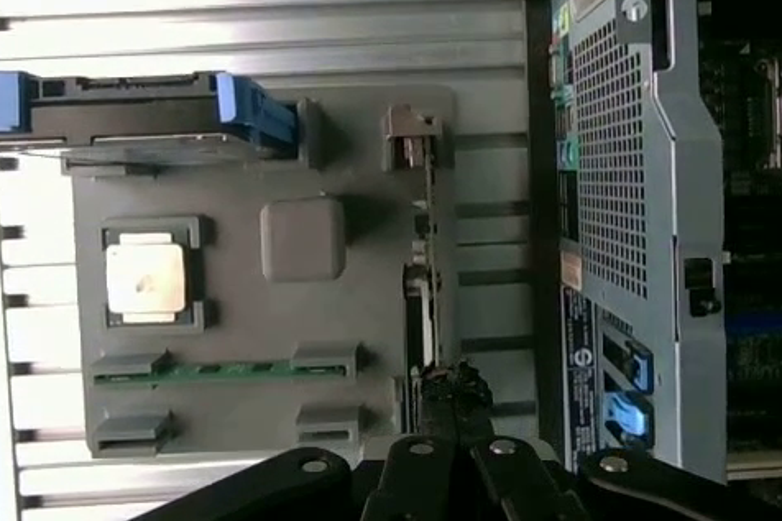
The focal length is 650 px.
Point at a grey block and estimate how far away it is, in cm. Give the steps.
Pixel: (303, 229)
Opposite edges: (301, 199), (304, 282)
Size in the image = sqrt((304 - 301)^2 + (282 - 199)^2) = 83 px
Actual size: about 3.0 cm
Depth = focal length * actual size / size in the image = 650 * 3.0 / 83 = 23.5 cm
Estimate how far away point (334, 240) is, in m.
0.234
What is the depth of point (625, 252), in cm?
26.2
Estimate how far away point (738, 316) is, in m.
0.365
